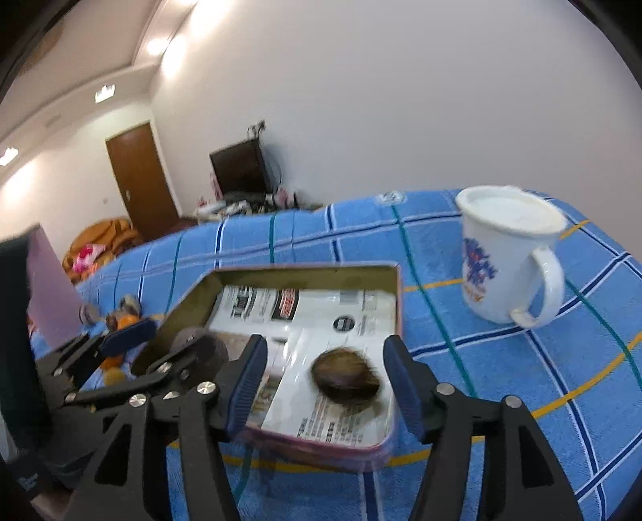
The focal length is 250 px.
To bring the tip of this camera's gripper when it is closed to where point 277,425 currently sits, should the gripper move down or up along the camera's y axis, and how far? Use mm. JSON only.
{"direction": "down", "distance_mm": 66}

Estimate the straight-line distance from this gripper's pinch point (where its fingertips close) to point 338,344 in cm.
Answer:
7.3

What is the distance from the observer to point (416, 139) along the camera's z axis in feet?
3.157

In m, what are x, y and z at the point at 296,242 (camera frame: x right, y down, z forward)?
(-0.032, -0.039, 0.287)

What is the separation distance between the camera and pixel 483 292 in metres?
0.173

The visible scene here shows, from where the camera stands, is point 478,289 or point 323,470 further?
point 478,289

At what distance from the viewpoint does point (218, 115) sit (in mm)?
1780

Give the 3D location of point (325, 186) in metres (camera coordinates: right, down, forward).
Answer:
(0.010, -0.568, 1.492)

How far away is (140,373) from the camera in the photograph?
0.148 metres

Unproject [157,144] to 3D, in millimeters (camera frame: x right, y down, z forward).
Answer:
(-2949, -2340, 3169)

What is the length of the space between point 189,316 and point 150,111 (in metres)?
4.956

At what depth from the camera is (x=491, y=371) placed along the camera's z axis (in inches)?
5.51

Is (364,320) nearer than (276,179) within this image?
Yes

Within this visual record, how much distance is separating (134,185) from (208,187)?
6.610 feet

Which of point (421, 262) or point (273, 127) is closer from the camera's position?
point (421, 262)

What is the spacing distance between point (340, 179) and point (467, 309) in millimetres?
1330

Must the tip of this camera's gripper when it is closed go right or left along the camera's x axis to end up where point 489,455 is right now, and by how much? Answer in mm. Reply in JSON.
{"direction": "right", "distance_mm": 50}

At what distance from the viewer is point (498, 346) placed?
15.6cm

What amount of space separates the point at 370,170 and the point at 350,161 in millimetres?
132

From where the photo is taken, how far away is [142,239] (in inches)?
107.94

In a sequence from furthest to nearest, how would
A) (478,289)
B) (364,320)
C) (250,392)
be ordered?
(364,320) > (478,289) > (250,392)

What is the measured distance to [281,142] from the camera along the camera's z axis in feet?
4.941

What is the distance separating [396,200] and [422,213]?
0.038 m

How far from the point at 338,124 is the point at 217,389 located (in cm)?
141.6

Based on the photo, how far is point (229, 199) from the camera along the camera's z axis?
82.15 inches

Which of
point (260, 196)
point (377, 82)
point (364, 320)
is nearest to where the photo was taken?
point (364, 320)

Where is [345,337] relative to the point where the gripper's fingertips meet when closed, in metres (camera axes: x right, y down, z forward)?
(0.017, 0.015, 0.074)
